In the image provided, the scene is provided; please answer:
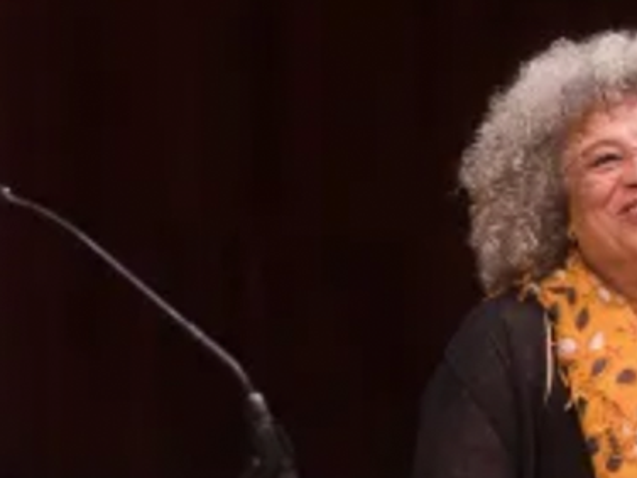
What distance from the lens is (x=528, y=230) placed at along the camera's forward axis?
6826 millimetres

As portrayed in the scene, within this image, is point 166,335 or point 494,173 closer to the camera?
point 494,173

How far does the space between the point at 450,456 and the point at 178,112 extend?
7.59 m

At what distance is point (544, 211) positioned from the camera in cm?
682

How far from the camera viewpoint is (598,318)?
6526mm

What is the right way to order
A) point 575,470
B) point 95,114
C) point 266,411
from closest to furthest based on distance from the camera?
1. point 266,411
2. point 575,470
3. point 95,114

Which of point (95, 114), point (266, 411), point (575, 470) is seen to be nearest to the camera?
point (266, 411)

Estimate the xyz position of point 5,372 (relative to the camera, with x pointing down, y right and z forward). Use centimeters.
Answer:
(35, -83, 1327)

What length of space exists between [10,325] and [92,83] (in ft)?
2.35

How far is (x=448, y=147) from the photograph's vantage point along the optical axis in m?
14.4

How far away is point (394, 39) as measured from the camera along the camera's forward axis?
46.6 ft

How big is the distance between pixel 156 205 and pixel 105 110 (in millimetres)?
333

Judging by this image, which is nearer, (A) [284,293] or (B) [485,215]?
(B) [485,215]

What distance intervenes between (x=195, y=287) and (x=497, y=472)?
7672 mm

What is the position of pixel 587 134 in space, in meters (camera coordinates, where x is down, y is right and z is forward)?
(-0.14, 0.36, 6.73)

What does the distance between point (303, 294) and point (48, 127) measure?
1.08m

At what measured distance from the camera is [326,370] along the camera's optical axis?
14.3 meters

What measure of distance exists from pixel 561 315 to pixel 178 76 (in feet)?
23.8

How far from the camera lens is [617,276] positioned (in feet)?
22.0

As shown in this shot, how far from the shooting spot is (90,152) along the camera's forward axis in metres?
13.6

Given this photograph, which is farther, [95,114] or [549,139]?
[95,114]

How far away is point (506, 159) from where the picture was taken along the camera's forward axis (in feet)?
22.5

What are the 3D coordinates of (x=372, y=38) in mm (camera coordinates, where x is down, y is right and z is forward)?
(-569, 153, 14156)
